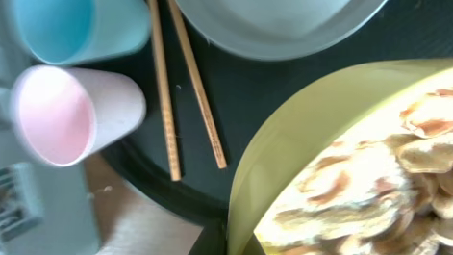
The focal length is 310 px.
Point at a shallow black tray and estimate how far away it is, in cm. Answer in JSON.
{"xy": [444, 16], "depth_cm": 21.0}
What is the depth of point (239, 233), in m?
0.078
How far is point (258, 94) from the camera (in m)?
0.262
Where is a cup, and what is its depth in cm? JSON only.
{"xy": [62, 129], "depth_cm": 25.5}
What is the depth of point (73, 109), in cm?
26.2
